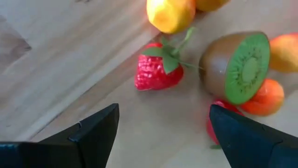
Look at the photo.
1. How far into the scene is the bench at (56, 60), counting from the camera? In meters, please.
It's about 0.103m away.
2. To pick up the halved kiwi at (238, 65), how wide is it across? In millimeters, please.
The halved kiwi at (238, 65): about 48mm.
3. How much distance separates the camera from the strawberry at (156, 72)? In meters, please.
Roughly 0.091m.
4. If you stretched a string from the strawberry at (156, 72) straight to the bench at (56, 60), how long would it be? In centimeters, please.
The distance is about 7.0cm.
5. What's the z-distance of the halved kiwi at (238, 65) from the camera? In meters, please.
It's roughly 0.089m from the lens.
